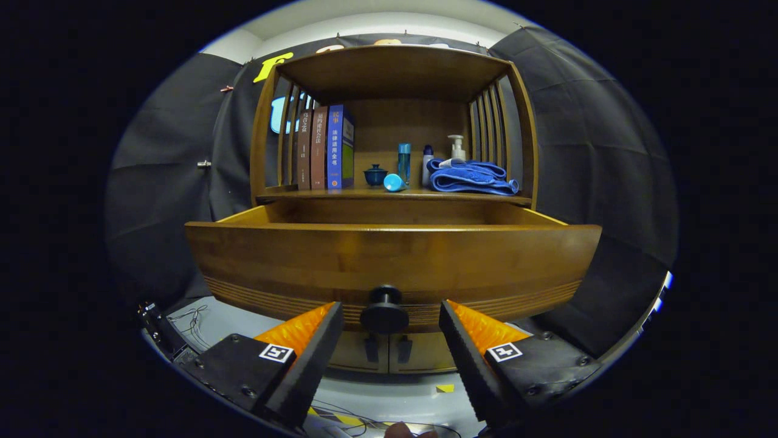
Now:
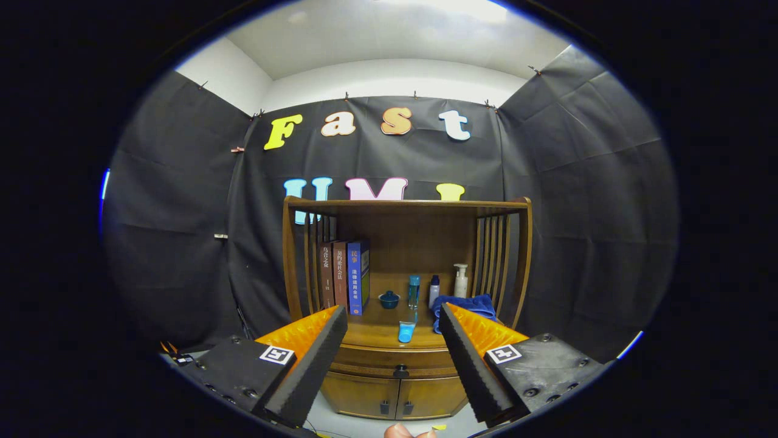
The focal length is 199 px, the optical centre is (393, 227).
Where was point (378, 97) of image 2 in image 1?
[369, 34]
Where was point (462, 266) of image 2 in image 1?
[457, 137]
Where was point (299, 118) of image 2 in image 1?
[289, 55]
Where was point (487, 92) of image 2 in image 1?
[478, 38]
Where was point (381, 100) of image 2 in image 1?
[371, 36]
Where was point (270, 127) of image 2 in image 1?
[261, 66]
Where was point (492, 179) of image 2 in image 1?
hidden
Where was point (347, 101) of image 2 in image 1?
[338, 38]
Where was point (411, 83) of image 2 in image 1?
[403, 27]
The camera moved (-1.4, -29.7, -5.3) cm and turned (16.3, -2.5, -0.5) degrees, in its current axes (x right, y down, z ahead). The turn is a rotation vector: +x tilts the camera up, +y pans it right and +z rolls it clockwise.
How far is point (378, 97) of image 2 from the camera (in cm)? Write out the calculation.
In image 1: (369, 34)
Lens distortion: too large to triangulate
Depth ≈ 128.5 cm
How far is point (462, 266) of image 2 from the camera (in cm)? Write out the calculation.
In image 1: (457, 137)
Lens distortion: too large to triangulate
Depth ≈ 62.1 cm
